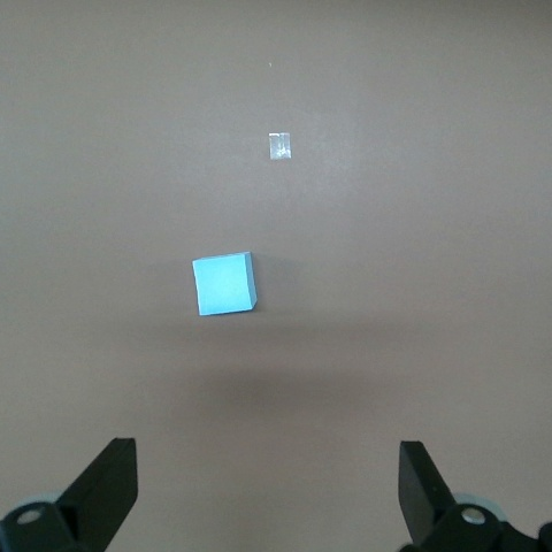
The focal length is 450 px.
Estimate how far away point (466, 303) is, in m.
0.555
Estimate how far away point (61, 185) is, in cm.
53.1
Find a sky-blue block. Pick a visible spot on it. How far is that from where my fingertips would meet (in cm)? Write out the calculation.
Where the fingertips would meet: at (270, 449), depth ≈ 16.4 cm
Sky-blue block: at (223, 278), depth ≈ 49.3 cm
Ahead = object depth − fingertip depth = 49.3 − 16.4 = 32.9 cm
Right of the fingertips ≈ -7.2 cm
Down from the fingertips ≈ -6.5 cm
Straight-line distance = √(ahead² + right² + down²) = √(32.9² + (-7.2)² + (-6.5)²) = 34.3 cm
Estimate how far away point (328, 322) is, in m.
0.556
